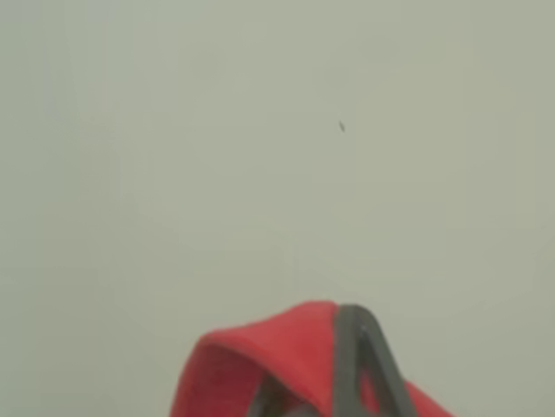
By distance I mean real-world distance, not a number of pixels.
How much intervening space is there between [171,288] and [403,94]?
257 mm

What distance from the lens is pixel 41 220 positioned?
0.61m

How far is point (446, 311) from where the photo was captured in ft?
1.91

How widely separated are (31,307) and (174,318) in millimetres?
125

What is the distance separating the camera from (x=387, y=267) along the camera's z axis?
0.58 metres

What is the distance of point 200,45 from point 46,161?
16.2 cm

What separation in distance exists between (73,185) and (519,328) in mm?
400

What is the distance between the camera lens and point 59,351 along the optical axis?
2.070 feet

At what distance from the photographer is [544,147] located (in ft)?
1.79

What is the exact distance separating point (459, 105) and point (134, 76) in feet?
0.85

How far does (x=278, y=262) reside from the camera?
591mm

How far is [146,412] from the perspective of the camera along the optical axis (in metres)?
0.63

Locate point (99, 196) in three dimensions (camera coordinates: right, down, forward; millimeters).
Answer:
(-147, -9, 596)

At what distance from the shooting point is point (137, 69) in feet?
1.87

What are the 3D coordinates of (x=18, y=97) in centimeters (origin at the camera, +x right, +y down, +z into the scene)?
(-20.6, -8.8, 58.4)

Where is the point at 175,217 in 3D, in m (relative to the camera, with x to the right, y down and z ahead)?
(-0.085, 0.009, 0.592)

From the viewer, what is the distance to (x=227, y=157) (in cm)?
57.6

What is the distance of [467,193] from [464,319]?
0.368 ft
